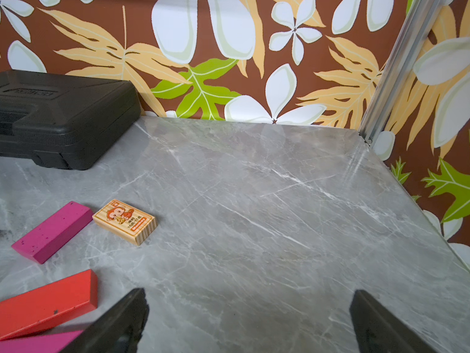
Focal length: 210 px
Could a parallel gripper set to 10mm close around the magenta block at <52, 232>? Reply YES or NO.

NO

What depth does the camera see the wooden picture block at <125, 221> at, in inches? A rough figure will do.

9

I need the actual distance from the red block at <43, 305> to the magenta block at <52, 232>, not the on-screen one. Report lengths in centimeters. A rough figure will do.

7

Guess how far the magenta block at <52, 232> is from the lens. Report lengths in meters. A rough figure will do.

0.20

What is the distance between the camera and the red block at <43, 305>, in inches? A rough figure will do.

6

